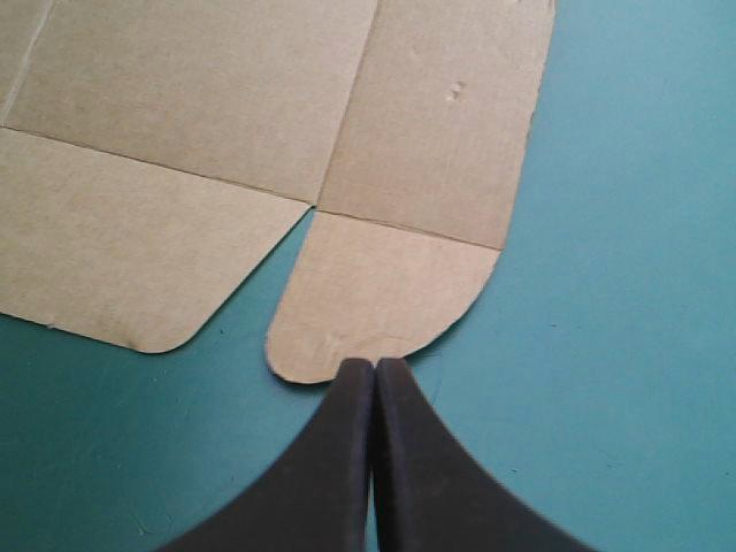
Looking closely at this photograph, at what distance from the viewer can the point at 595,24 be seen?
1.248ft

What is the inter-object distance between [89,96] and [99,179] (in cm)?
5.4

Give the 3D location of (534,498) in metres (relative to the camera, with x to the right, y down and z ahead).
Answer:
(0.067, 0.100, 0.229)

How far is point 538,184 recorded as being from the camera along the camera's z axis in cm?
31.0

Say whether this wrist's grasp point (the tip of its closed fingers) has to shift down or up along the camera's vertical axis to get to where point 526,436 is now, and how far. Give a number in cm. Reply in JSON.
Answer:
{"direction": "down", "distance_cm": 4.7}

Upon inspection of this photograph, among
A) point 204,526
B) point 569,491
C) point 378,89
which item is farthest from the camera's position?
point 378,89

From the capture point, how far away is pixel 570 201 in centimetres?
30.5

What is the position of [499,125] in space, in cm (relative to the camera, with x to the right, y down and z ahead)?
(7.4, -6.9, 31.9)

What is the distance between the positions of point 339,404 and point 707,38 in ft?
1.321

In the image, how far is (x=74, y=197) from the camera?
0.920ft

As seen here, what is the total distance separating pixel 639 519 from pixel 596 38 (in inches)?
11.34

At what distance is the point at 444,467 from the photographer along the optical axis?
3.10 inches

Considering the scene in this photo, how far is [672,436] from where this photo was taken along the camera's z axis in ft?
0.801

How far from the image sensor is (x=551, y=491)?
23.0 cm

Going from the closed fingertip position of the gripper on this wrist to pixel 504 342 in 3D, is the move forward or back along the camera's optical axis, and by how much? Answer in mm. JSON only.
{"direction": "forward", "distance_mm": 139}

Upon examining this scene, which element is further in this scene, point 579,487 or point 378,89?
point 378,89

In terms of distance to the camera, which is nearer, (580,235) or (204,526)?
(204,526)

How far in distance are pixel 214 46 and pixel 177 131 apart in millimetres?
62

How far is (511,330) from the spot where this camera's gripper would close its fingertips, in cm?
15.7

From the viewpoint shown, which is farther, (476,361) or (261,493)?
(476,361)

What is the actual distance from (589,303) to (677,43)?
21.4 cm

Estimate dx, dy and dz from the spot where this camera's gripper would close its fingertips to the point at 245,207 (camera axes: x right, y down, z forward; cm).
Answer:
(-6.1, -5.3, 15.9)

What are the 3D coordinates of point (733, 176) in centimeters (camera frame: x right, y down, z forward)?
(20.5, -4.1, 32.1)

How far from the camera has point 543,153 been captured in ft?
1.054

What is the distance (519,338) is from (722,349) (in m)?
0.095

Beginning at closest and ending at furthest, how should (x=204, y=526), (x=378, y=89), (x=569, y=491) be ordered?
(x=204, y=526) → (x=569, y=491) → (x=378, y=89)

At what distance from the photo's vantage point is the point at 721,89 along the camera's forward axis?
35.7 centimetres
